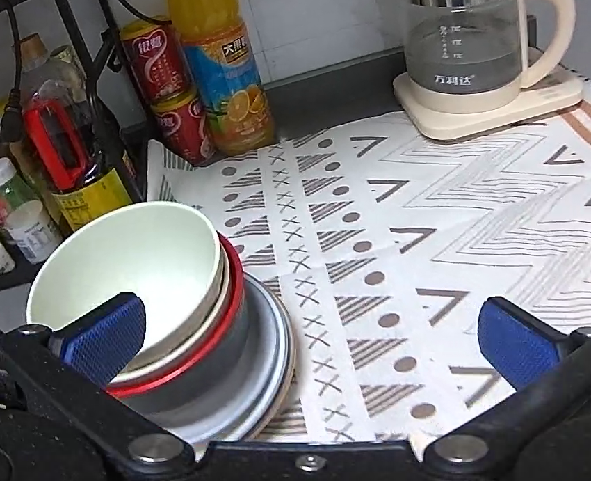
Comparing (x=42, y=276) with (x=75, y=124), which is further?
(x=75, y=124)

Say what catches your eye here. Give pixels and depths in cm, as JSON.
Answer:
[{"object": "pale green bowl", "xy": [149, 256], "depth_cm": 42.0}]

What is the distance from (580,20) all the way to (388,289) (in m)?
0.634

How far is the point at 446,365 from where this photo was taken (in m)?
0.393

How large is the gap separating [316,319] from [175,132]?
337 millimetres

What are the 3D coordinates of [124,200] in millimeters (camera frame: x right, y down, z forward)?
(-190, -42, 554)

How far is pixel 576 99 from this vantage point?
1.863 ft

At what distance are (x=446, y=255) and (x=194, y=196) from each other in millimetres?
315

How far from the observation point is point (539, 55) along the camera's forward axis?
1.932 feet

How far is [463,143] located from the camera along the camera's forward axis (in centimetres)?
58.2

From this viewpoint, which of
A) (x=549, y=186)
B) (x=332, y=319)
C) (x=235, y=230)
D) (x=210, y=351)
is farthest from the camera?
(x=235, y=230)

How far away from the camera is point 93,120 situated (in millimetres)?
474

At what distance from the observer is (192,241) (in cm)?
39.5

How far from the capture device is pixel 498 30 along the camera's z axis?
20.29 inches

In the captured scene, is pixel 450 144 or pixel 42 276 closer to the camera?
pixel 42 276

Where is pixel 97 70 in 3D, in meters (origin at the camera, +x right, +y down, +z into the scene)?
(-0.206, -0.170, 0.488)

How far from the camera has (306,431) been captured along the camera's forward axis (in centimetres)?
37.5

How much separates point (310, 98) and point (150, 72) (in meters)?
0.226
